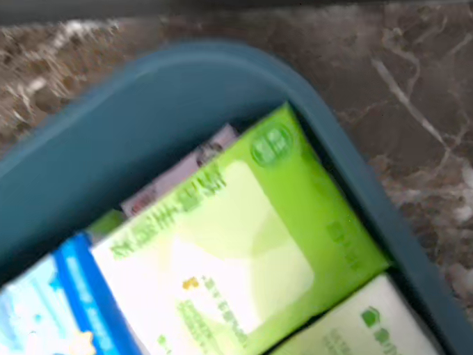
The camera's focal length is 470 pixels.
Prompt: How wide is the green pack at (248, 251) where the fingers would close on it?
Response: 49 millimeters.

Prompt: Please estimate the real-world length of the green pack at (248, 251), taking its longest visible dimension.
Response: 70 millimeters.

